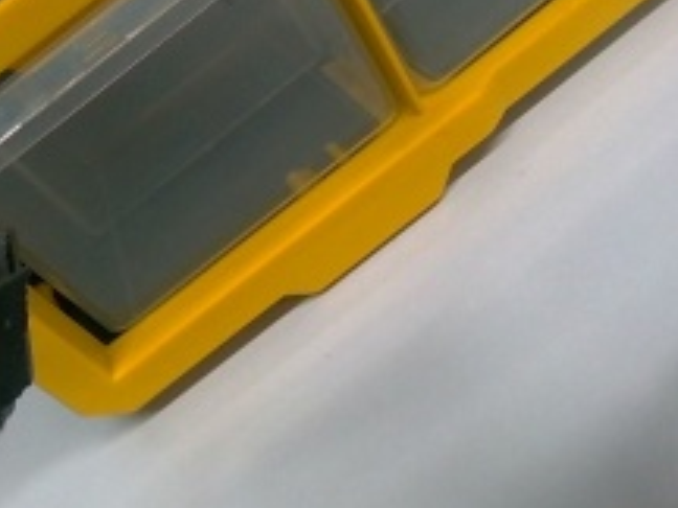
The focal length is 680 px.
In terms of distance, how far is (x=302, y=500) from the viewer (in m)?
0.176

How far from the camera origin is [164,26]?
6.09 inches

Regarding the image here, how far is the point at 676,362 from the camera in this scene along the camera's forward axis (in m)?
0.153

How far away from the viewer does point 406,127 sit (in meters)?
0.208

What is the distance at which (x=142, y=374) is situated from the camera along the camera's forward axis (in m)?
0.205

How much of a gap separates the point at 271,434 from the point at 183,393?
41 mm

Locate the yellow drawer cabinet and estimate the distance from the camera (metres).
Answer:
(262,290), 0.208 metres

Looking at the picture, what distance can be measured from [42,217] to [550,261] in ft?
0.450

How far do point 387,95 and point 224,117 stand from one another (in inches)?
2.02

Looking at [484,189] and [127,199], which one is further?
[484,189]

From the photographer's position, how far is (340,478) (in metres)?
0.175

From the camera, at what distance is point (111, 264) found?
0.649 ft

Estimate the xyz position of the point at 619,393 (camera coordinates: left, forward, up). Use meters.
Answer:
(-0.061, 0.154, -0.030)

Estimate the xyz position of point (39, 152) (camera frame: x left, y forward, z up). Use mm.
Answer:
(78, 171, 26)

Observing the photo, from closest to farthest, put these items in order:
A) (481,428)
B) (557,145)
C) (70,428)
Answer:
(481,428), (557,145), (70,428)

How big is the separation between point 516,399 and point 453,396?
16 millimetres

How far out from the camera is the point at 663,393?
150mm

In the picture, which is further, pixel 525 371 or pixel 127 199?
pixel 127 199
